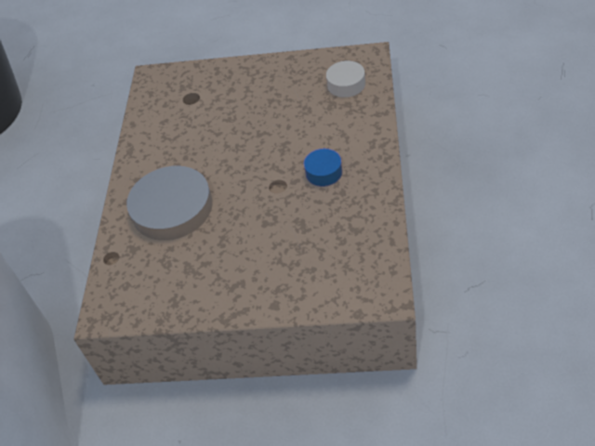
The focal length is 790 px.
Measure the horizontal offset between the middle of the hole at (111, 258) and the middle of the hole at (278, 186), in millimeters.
87
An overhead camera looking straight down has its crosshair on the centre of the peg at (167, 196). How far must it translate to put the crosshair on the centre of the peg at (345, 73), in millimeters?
119
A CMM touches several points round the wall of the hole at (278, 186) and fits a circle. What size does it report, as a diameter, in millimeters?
9
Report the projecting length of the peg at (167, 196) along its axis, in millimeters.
9
